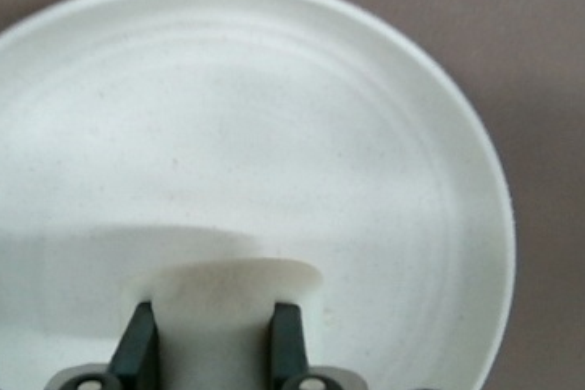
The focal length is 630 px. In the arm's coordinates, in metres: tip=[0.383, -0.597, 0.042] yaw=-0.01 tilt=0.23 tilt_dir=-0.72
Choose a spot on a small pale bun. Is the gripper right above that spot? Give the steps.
Small pale bun: at (215, 335)
Spot straight below the gripper: (216, 365)
Error right in the image ≈ 0.000 m
Error up in the image ≈ 0.015 m
Image right, in the arm's axes = (cos(yaw), sin(yaw)) = (cos(-0.01), sin(-0.01)) = (1.000, -0.010)
Image up, in the arm's axes = (-sin(yaw), cos(yaw)) = (0.010, 1.000)
Move = error right × image right + error up × image up = 0.000 × (1.000, -0.010) + 0.015 × (0.010, 1.000) = (0.000, 0.015) m
Goal = tip + move = (0.383, -0.597) + (0.000, 0.015) = (0.383, -0.582) m
Distance to move = √(0.000² + 0.015²) = 0.015 m
Lined up (within 0.02 m)? 0.015 < 0.02, so yes
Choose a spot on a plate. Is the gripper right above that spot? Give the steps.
Plate: at (186, 122)
Spot straight below the gripper: (216, 365)
Error right in the image ≈ -0.003 m
Error up in the image ≈ 0.058 m
Image right, in the arm's axes = (cos(yaw), sin(yaw)) = (cos(-0.01), sin(-0.01)) = (1.000, -0.010)
Image up, in the arm's axes = (-sin(yaw), cos(yaw)) = (0.010, 1.000)
Move = error right × image right + error up × image up = -0.003 × (1.000, -0.010) + 0.058 × (0.010, 1.000) = (-0.002, 0.058) m
Goal = tip + move = (0.383, -0.597) + (-0.002, 0.058) = (0.381, -0.539) m
Distance to move = √((-0.002)² + 0.058²) = 0.058 m
Lined up (within 0.02 m)? 0.058 ≥ 0.02, so no
